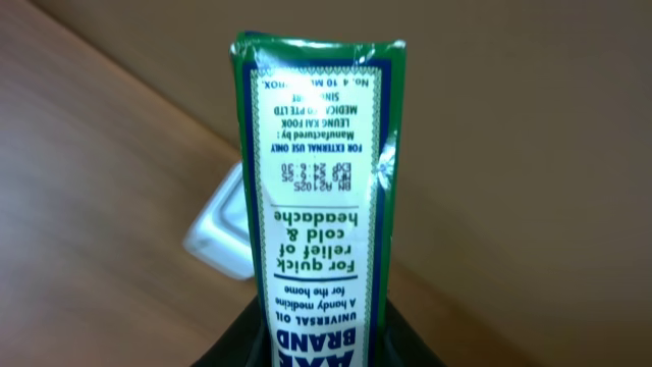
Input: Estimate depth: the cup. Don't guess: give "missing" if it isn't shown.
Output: missing
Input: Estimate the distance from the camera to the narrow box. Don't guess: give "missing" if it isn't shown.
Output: 65 millimeters
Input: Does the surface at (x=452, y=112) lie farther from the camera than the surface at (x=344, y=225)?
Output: Yes
